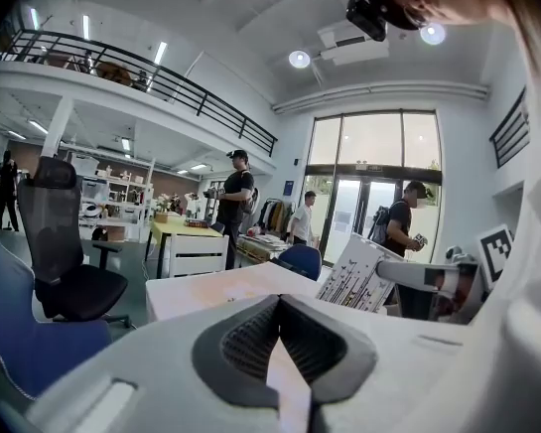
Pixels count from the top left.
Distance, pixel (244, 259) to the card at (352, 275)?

About 329 cm.

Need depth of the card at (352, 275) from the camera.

About 19 cm.

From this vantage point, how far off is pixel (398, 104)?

About 265 cm.

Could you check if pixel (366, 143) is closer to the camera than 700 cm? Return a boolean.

True

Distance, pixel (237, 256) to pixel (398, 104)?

About 574 cm.

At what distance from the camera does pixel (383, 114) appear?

About 309 cm.

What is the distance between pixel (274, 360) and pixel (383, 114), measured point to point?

About 528 cm.

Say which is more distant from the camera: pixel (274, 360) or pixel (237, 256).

Pixel (237, 256).

